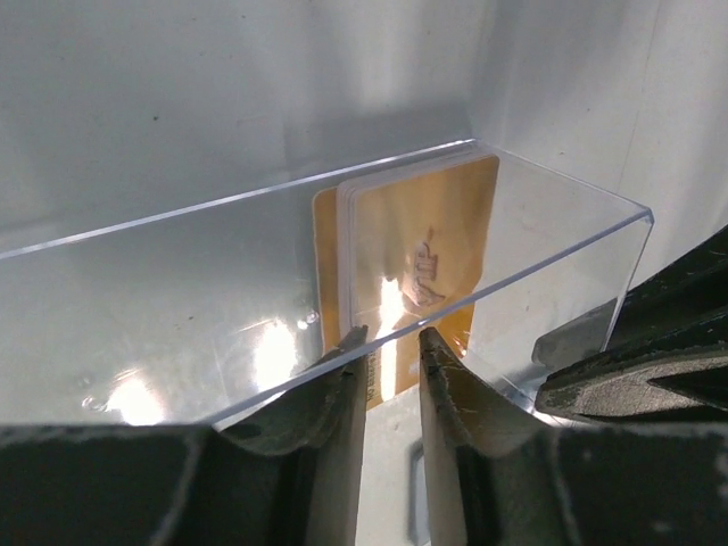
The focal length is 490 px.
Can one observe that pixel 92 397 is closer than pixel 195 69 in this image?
No

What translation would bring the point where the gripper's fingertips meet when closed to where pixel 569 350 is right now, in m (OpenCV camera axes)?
(0.058, 0.006, 0.007)

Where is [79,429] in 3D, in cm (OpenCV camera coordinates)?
(-2.0, 1.1, 3.6)

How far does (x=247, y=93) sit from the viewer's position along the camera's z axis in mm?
111

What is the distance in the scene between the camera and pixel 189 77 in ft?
0.34

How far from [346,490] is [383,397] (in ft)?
0.29

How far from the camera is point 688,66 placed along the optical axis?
212 millimetres

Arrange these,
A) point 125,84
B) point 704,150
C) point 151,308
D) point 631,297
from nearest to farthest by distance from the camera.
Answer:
point 125,84 → point 151,308 → point 631,297 → point 704,150

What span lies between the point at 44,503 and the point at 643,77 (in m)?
0.23

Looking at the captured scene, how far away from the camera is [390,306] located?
15.3 centimetres

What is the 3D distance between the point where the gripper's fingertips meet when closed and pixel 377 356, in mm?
17

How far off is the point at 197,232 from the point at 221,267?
0.01 meters

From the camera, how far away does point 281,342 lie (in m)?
0.15

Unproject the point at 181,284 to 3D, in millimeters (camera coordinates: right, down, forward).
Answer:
(-46, 3, 126)

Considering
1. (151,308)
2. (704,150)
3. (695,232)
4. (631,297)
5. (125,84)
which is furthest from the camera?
(695,232)

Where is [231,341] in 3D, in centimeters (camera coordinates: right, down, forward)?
(-3.8, 2.0, 14.4)

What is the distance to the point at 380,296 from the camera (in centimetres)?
15.0

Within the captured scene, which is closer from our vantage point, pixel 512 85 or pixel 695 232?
pixel 512 85

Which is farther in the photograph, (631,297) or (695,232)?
(695,232)

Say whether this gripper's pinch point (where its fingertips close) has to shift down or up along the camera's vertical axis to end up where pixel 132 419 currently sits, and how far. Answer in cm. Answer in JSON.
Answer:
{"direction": "down", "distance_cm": 2.1}

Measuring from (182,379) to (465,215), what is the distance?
0.10 meters

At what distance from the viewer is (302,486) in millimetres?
52

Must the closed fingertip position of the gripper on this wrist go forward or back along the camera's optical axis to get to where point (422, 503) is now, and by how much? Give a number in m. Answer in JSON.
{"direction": "forward", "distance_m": 0.133}

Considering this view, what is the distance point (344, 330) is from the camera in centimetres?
16.1

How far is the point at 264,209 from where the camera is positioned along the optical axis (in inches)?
5.05

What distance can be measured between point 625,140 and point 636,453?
219mm

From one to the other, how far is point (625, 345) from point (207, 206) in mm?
121
